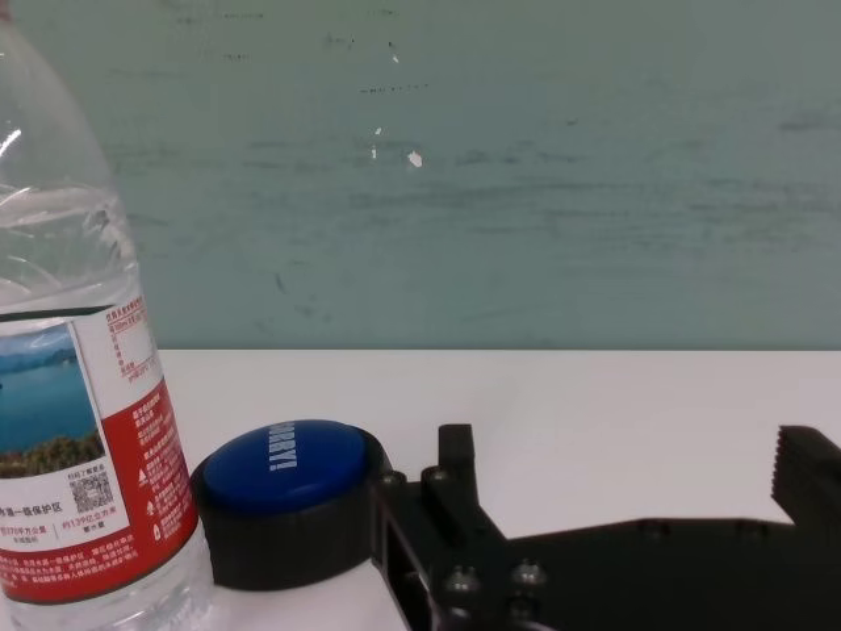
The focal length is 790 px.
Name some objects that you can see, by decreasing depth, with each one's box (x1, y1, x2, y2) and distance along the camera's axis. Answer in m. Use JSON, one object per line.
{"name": "blue push button", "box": [204, 421, 367, 515], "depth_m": 0.307}
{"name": "clear plastic water bottle", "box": [0, 0, 212, 631], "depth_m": 0.235}

